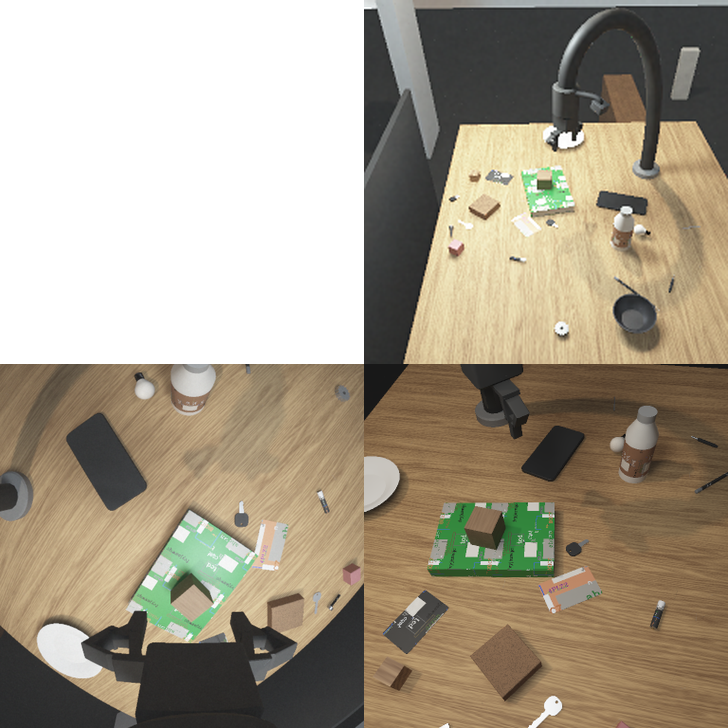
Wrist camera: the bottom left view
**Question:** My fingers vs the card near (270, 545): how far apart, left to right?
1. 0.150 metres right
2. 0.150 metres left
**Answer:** 1. 0.150 metres right

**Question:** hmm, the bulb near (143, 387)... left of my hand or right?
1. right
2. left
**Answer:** 2. left

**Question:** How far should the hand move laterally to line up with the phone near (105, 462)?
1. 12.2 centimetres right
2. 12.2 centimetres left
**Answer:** 2. 12.2 centimetres left

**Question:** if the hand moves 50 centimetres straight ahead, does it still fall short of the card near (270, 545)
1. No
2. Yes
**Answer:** 1. No

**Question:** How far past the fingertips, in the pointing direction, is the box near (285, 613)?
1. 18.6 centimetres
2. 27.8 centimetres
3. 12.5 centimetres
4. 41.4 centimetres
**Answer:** 1. 18.6 centimetres

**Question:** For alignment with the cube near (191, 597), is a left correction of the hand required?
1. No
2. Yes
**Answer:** 1. No

